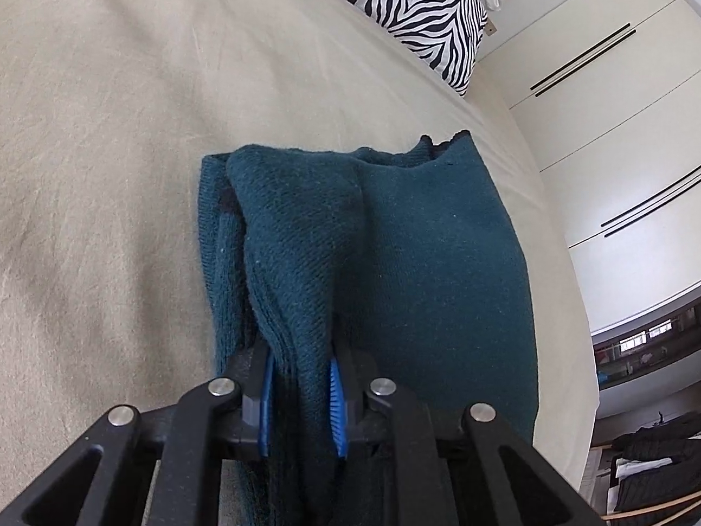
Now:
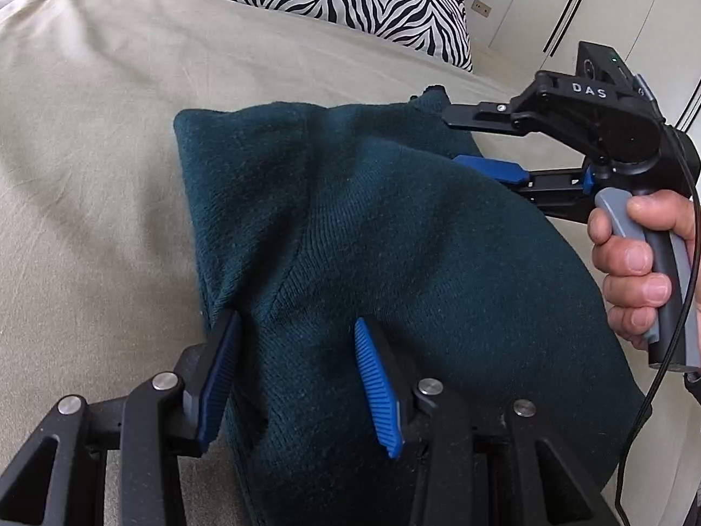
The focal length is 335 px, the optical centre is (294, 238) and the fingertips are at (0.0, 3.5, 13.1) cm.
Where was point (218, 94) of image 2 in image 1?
[229, 86]
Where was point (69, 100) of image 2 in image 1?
[46, 52]
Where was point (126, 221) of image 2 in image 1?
[113, 282]
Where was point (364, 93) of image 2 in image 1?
[374, 118]
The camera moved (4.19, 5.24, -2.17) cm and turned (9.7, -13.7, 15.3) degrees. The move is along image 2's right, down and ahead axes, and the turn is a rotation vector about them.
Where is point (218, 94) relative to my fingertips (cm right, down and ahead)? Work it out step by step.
Same point in image 1: (229, 86)
Lens distortion: too large to triangulate
Depth by eye ≈ 21.4 cm
Right of the camera ≈ -5.4 cm
Down from the camera ≈ -10.1 cm
From the fingertips = (right, down, depth) - fingertips = (-5.4, -10.1, 21.4) - (0.0, 3.5, 13.1) = (-5.4, -13.6, 8.3) cm
Would the fingertips close on that exact spot? no
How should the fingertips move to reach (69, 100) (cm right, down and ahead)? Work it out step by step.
Same point in image 1: (46, 52)
Lens distortion: too large to triangulate
Depth by eye ≈ 16.7 cm
Right of the camera ≈ -14.6 cm
Down from the camera ≈ -9.0 cm
From the fingertips = (right, down, depth) - fingertips = (-14.6, -9.0, 16.7) - (0.0, 3.5, 13.1) = (-14.6, -12.5, 3.6) cm
Would the fingertips close on that exact spot? no
